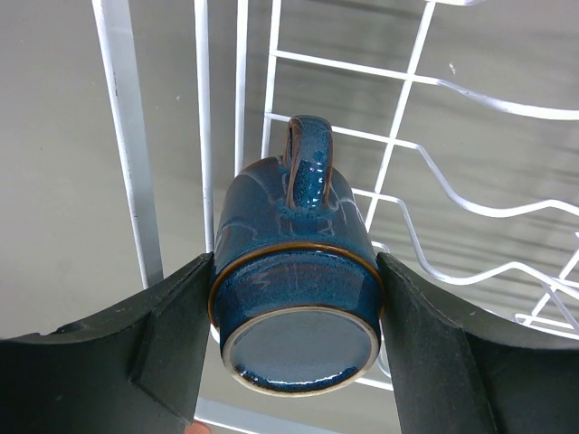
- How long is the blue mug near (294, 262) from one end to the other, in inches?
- About 3.6in.
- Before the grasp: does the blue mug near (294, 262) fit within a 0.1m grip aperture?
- yes
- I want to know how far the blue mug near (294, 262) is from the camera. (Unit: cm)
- Looks like 10.8cm.
